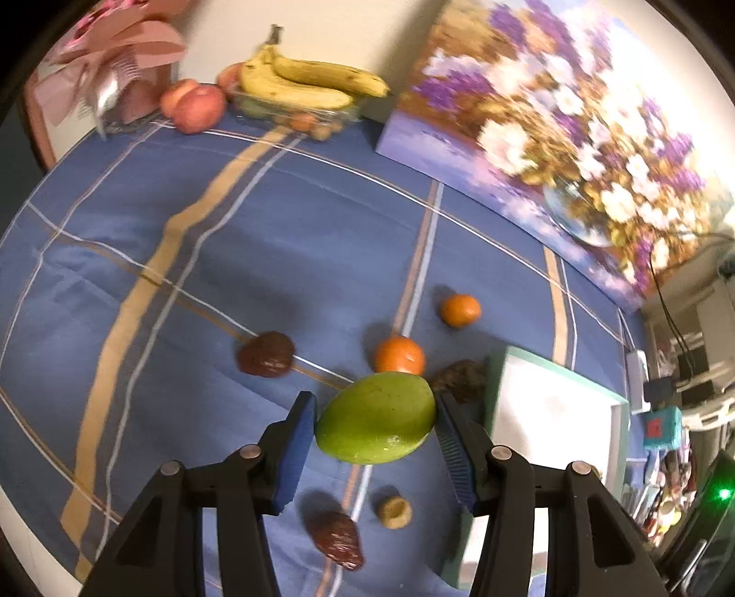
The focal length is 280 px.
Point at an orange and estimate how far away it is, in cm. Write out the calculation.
Location: (399, 353)
Opposite edges: (376, 353), (424, 356)
Span in the image = √((424 − 376)² + (356 − 353)²) = 48 px
True span ≈ 3.7 cm
Depth = focal length × true span ÷ span in the image = 280 × 3.7 ÷ 48 = 21.6 cm
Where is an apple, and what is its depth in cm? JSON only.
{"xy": [200, 108], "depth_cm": 23.1}
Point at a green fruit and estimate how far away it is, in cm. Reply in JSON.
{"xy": [379, 419], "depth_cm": 9.5}
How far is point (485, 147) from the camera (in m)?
0.29
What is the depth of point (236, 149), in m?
0.27
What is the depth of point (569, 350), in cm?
30.0
